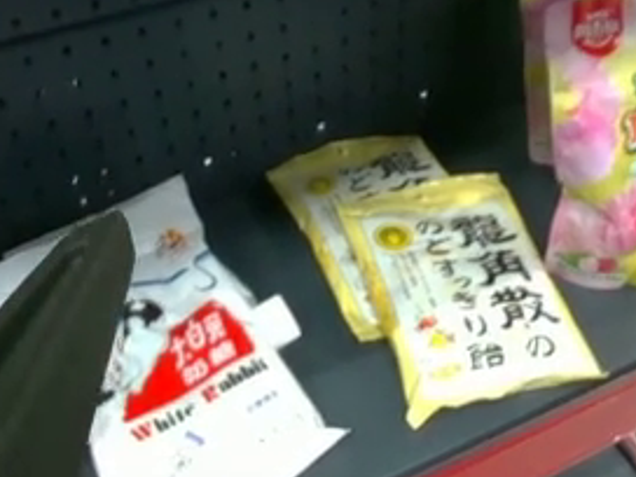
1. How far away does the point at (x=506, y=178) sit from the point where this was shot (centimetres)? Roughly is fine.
61 centimetres
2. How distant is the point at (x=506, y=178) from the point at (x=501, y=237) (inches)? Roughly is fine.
3 inches
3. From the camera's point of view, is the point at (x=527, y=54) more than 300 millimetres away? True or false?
True
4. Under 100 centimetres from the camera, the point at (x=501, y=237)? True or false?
True
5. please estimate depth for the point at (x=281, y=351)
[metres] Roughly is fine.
0.51 metres
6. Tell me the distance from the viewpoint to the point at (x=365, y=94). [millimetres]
625 millimetres
